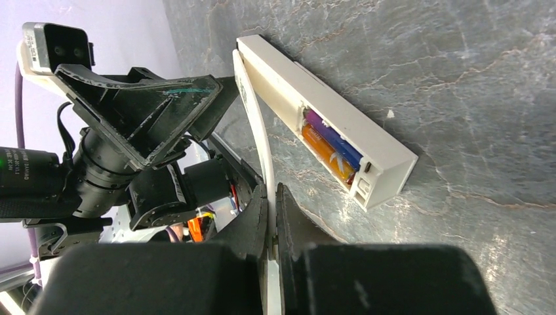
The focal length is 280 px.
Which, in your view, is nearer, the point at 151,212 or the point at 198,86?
the point at 198,86

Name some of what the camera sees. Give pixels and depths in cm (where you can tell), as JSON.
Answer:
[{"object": "thin white cover", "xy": [261, 147]}, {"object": "batteries", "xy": [328, 149], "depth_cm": 14.6}]

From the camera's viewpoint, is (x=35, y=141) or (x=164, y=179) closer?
(x=164, y=179)

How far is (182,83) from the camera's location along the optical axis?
0.210 meters

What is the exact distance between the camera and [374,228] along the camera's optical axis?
170mm

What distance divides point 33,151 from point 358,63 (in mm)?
278

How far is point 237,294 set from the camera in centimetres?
4.3

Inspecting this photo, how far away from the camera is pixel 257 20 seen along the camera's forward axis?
219 millimetres

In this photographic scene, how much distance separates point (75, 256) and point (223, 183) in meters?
0.382

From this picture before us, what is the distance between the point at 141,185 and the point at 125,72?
33.8 centimetres

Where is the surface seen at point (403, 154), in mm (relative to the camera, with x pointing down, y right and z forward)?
(-1, 55, 123)

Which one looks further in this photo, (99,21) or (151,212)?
(99,21)

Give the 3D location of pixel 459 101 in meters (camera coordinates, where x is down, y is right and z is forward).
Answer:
(-0.020, 0.066, 0.101)

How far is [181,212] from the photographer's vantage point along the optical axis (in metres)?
0.371

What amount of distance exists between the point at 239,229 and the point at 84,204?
262 mm

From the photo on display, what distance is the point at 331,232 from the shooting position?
0.722 ft

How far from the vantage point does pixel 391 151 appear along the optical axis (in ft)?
0.407

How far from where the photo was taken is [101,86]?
21.1 centimetres
